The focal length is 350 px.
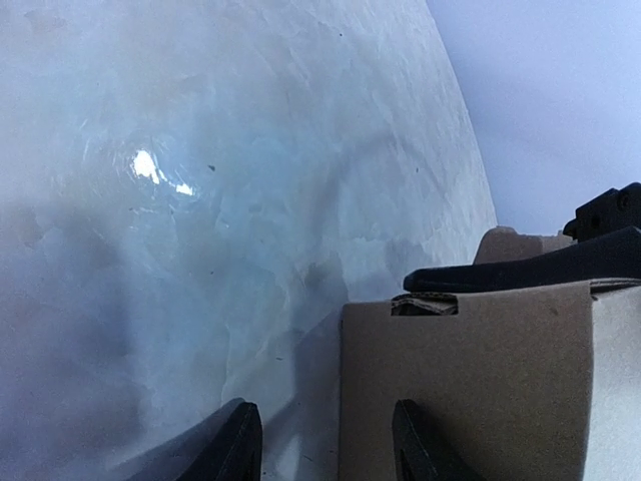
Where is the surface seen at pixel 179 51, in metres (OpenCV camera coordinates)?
(-0.044, -0.059, 0.093)

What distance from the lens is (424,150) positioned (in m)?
0.255

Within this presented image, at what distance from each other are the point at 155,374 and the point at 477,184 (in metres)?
0.420

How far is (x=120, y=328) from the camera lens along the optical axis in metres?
0.072

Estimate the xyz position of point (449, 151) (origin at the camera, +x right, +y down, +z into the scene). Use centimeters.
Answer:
(12.3, -8.6, 31.9)

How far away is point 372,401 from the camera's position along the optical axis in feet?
0.375

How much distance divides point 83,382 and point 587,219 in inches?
7.15

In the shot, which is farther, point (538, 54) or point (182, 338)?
point (538, 54)

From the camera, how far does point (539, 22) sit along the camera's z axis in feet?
1.288

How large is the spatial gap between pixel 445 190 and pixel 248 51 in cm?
21.2

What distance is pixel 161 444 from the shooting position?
7.3cm

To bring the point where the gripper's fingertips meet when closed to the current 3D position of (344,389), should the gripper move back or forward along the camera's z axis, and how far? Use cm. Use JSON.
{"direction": "forward", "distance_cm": 3.8}

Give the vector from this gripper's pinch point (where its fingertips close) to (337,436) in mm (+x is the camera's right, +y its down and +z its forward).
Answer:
(5, 28, 34)

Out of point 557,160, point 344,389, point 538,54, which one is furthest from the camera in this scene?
point 557,160

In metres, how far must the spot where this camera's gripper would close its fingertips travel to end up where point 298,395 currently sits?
0.023

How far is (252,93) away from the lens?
0.117 meters

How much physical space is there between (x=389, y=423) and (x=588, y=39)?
22.95 inches

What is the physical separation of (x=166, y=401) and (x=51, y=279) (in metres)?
0.041

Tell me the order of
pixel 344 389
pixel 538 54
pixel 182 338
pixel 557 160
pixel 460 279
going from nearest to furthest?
pixel 182 338
pixel 460 279
pixel 344 389
pixel 538 54
pixel 557 160

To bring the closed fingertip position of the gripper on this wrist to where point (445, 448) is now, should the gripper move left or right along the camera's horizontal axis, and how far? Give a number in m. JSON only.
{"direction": "right", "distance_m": 0.026}

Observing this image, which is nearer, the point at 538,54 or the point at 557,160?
the point at 538,54

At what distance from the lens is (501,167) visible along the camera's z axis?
52.7 centimetres

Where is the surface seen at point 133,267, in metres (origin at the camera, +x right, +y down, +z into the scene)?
(-0.045, 0.006, 0.077)

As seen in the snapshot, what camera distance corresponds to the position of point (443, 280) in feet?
0.381

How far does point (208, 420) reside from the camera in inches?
3.37

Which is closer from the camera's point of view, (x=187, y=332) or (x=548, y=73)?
(x=187, y=332)

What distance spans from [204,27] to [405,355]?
126mm
